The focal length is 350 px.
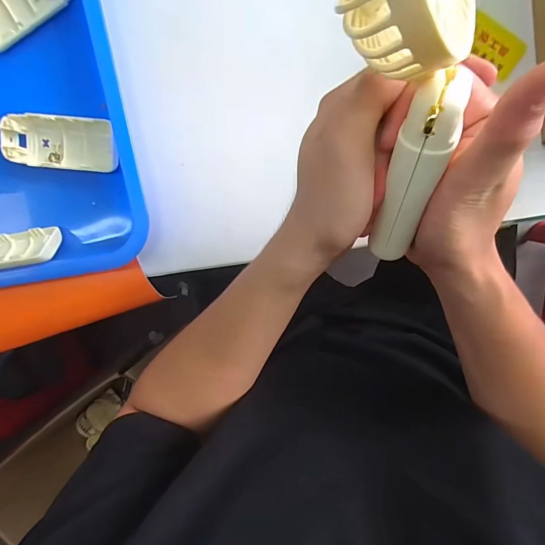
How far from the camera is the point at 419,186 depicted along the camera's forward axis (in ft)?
0.59

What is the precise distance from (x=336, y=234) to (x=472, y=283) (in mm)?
94

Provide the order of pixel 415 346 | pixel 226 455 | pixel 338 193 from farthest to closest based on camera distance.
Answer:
pixel 415 346 > pixel 226 455 > pixel 338 193

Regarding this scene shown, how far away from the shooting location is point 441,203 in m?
0.18

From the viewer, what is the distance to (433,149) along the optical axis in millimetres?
161

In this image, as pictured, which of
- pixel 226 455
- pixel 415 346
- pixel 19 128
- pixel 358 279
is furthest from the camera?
pixel 358 279

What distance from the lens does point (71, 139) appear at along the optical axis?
34.9cm

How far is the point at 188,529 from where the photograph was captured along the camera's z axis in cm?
19.7

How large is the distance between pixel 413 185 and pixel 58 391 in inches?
45.43

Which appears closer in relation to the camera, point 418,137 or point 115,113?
point 418,137

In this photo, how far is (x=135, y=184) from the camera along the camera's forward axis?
1.049ft

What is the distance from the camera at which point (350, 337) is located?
42.9cm

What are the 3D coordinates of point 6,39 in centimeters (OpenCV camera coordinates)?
(-23.3, -20.6, 33.3)

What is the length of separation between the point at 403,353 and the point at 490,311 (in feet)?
0.61

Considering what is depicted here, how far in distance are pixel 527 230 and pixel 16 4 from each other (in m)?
1.18

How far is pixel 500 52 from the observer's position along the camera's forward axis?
0.30 m

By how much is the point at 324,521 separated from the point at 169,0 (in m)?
0.50

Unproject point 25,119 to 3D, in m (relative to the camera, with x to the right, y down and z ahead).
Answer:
(-0.226, -0.142, 0.344)

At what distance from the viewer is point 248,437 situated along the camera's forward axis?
277 millimetres

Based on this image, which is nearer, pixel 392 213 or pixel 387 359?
pixel 392 213

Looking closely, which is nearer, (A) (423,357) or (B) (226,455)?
(B) (226,455)

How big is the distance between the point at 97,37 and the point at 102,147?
8.7 centimetres

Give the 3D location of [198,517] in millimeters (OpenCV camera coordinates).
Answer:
(-43, 146, 204)
